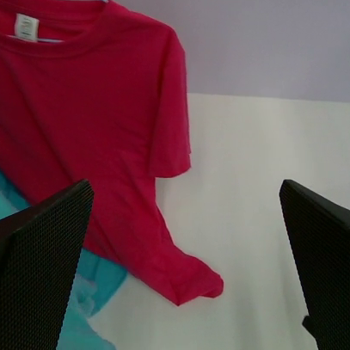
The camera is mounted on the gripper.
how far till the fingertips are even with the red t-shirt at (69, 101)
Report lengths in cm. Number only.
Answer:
28.1
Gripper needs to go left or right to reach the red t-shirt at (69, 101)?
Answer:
left
